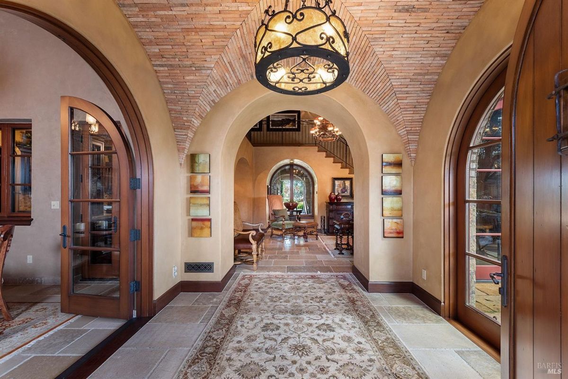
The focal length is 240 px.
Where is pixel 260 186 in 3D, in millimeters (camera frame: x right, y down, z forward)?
(-950, -103, 9430)

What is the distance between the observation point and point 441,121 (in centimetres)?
287

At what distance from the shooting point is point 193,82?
9.78 feet

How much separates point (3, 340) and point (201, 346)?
196 cm

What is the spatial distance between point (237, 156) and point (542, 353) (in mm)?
7029

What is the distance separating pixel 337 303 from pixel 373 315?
0.47 meters

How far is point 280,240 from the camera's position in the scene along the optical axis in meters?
7.45

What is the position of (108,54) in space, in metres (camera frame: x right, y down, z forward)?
(-1.67, -1.29, 2.26)

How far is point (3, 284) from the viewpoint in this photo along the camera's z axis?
12.2 feet

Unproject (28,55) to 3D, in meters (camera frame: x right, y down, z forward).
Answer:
(-3.94, -2.06, 3.66)

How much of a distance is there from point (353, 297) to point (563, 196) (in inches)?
110

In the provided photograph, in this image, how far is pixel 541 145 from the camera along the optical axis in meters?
1.06

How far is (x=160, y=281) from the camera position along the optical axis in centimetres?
302

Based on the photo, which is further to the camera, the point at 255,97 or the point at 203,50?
the point at 255,97

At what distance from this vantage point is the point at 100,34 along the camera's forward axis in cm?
218

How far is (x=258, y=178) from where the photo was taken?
9414 millimetres

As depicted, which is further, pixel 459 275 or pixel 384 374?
pixel 459 275

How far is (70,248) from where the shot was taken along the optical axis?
275cm

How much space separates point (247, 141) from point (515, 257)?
307 inches

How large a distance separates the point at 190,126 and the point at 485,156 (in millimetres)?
3577

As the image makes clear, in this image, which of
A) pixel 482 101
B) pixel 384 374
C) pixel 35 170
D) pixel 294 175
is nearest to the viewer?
pixel 384 374

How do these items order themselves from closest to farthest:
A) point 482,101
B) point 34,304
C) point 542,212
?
point 542,212
point 482,101
point 34,304

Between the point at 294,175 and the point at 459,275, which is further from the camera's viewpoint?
the point at 294,175
